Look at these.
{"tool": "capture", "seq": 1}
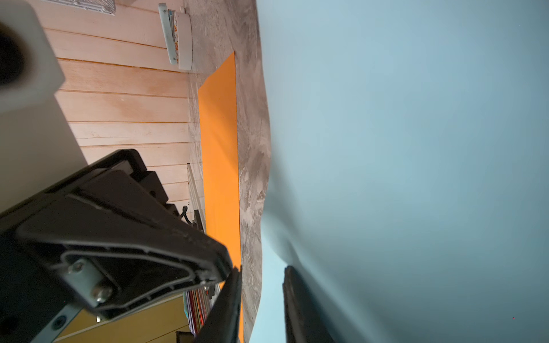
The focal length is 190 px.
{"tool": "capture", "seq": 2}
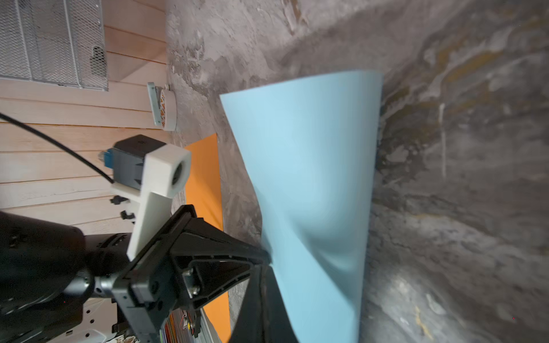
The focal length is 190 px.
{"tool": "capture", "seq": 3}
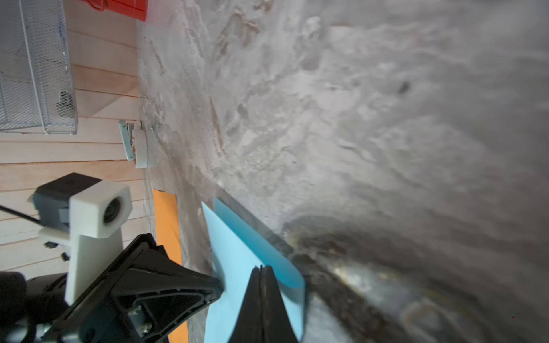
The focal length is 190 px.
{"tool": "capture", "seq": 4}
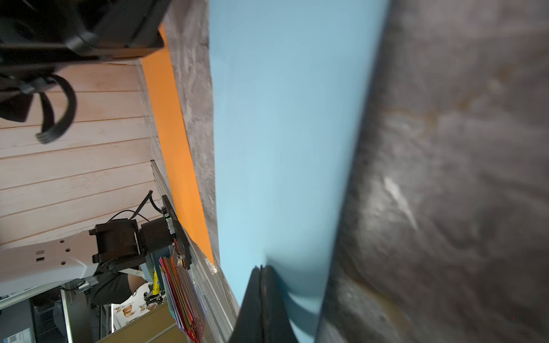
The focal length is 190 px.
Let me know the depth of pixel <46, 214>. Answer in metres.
0.539
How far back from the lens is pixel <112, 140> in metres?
0.567
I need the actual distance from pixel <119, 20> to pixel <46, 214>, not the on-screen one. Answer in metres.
0.735
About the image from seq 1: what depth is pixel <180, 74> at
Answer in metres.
0.531
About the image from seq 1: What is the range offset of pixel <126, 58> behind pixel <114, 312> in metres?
0.379
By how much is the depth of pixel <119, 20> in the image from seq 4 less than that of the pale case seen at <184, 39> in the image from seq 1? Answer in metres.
0.264
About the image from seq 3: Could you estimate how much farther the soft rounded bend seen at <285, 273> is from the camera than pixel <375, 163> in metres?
0.036
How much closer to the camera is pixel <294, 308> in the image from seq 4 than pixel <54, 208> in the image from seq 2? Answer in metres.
0.428
